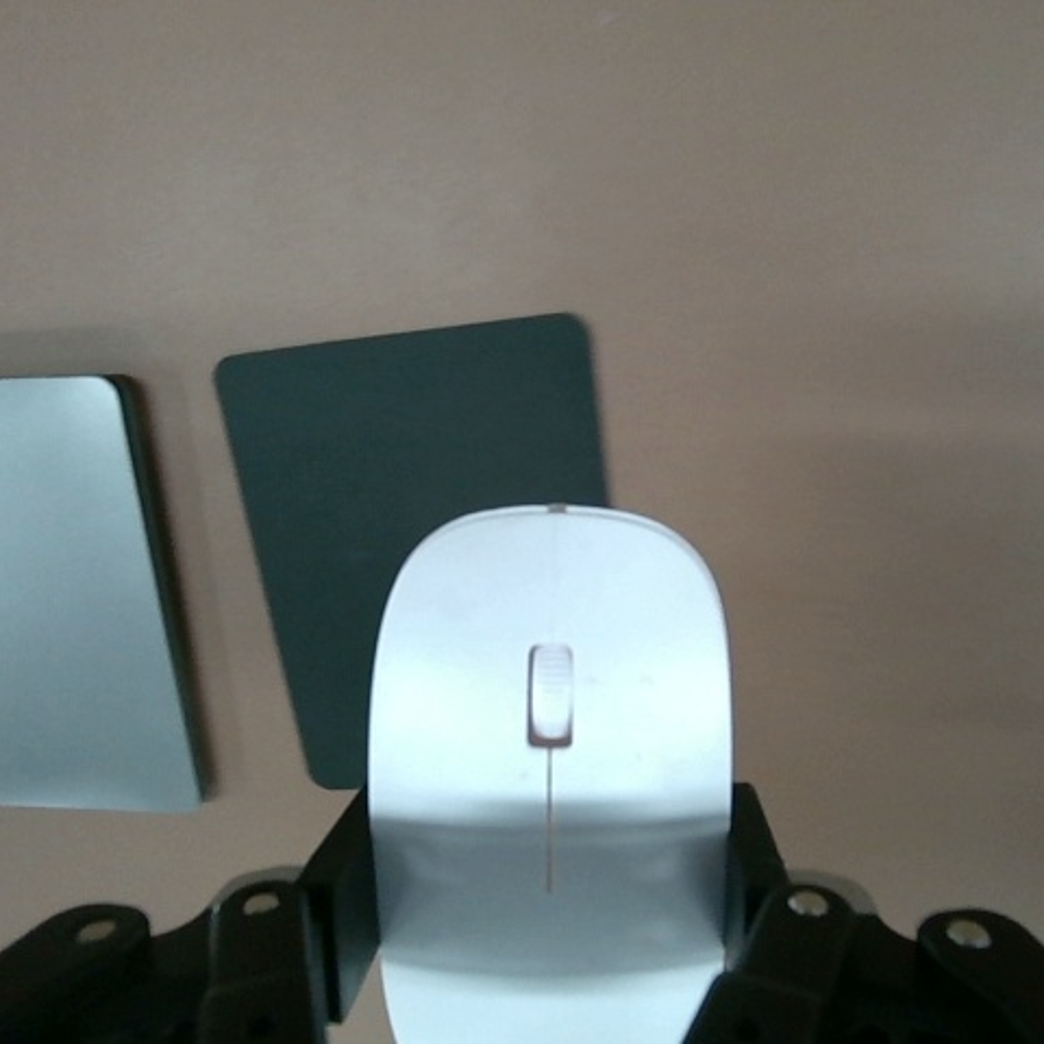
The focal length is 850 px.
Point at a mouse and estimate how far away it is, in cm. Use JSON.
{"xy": [551, 744], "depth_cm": 12.9}
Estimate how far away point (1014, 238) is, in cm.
30.4
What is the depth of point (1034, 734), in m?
0.355
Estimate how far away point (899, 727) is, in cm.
36.1
